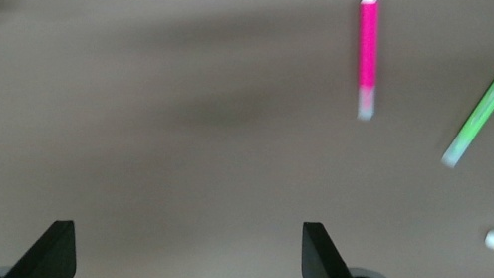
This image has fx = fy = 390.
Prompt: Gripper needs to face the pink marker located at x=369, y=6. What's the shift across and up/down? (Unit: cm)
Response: Right by 16.2 cm, up by 12.0 cm

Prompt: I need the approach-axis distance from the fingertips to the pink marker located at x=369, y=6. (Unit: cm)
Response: 22.5 cm

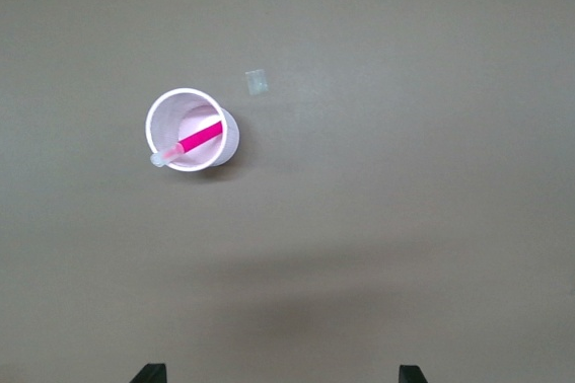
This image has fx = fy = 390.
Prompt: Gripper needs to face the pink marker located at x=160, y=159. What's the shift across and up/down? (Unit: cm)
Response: Left by 14.8 cm, up by 11.0 cm

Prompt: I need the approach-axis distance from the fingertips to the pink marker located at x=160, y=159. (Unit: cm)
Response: 26.3 cm

